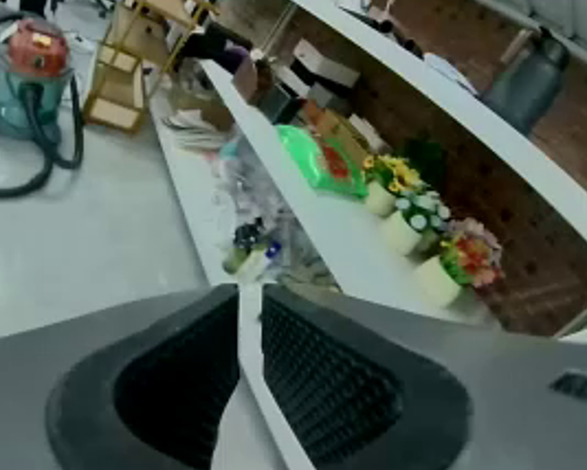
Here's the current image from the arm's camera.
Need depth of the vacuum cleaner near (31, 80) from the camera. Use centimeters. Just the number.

85.5

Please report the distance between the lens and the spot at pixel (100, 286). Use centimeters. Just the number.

100.0

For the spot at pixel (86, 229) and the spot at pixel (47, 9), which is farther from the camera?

spot at pixel (47, 9)

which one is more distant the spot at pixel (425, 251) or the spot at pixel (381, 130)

spot at pixel (381, 130)

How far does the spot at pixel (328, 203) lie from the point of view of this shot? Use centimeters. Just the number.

94.2

